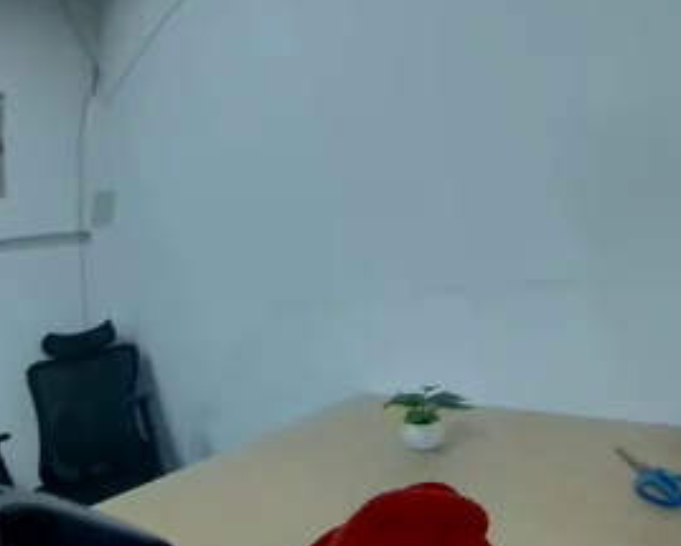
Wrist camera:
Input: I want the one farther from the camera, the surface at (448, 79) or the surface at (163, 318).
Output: The surface at (163, 318)
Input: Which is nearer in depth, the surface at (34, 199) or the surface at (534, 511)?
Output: The surface at (534, 511)
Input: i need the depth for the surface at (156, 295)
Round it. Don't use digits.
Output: Five feet
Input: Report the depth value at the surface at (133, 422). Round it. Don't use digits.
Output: Five feet
